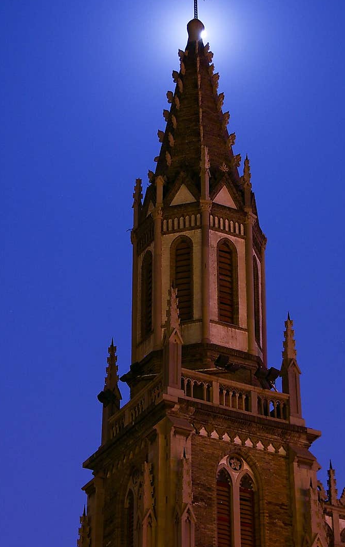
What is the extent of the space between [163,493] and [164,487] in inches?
7.3

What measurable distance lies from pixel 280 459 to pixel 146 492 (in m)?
5.56

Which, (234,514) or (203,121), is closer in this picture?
(234,514)

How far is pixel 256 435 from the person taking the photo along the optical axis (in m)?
51.2

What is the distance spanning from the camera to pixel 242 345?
5438cm

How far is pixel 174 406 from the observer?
49863 millimetres

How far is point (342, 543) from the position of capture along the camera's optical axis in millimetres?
51345

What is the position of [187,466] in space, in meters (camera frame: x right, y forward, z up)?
(0.46, 47.95, -6.09)

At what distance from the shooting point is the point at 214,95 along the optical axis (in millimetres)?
62107

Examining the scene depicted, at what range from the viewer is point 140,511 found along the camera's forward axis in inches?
1887

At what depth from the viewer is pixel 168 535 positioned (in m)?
47.5

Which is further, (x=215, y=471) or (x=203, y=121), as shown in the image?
(x=203, y=121)

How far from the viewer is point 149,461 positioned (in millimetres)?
49362

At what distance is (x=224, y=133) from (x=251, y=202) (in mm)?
3944

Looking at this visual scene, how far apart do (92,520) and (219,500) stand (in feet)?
17.3

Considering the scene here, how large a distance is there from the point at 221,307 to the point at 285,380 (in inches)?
143

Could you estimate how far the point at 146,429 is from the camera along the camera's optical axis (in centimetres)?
5093

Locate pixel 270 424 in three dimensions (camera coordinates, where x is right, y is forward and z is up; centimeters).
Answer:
(331, 5150, -511)

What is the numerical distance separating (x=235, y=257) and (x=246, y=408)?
6.60 m

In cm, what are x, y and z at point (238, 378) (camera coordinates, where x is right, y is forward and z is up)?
(232, 5341, -370)
